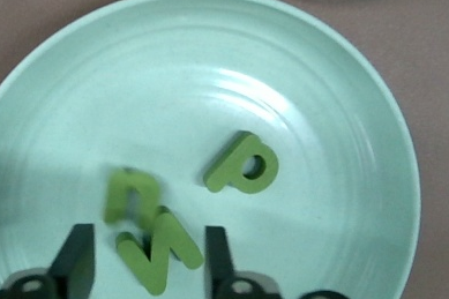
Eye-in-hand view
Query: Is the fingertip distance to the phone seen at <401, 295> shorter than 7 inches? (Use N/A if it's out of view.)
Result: N/A
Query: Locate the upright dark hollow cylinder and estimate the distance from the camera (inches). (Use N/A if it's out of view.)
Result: N/A
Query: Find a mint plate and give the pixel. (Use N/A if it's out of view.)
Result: <35, 99>
